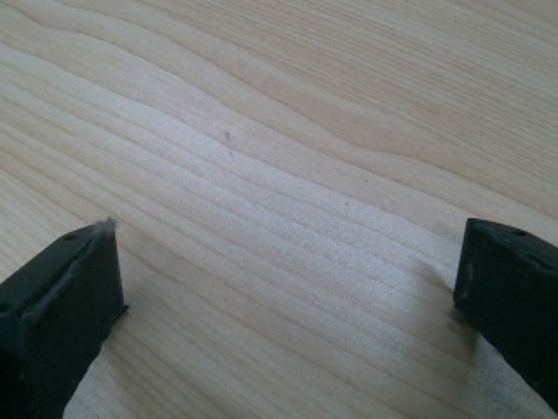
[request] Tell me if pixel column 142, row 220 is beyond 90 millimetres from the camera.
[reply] Yes.
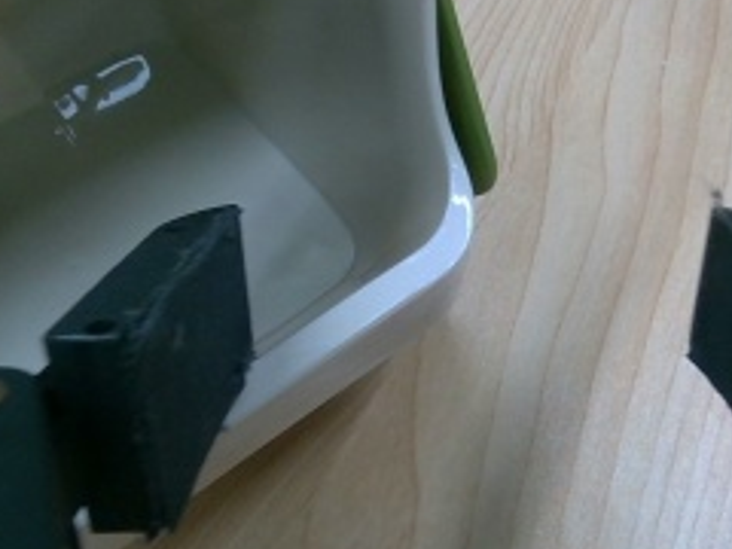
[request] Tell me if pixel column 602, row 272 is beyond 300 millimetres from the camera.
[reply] No.
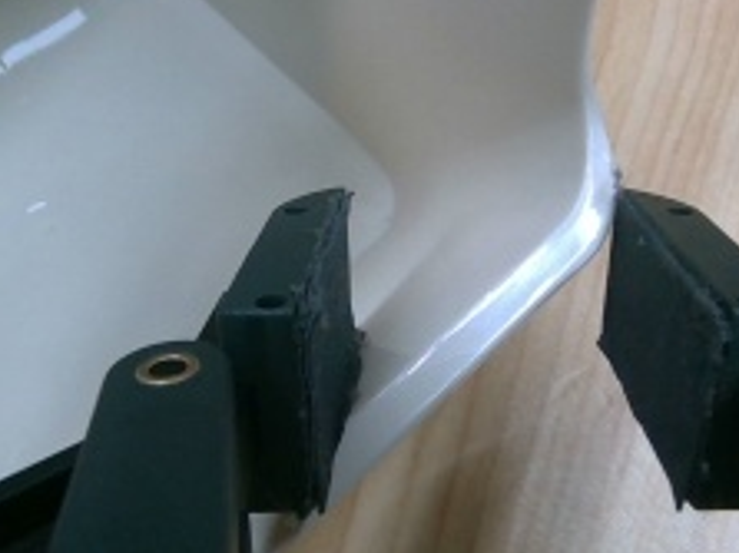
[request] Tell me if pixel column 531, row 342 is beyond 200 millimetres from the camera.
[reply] No.
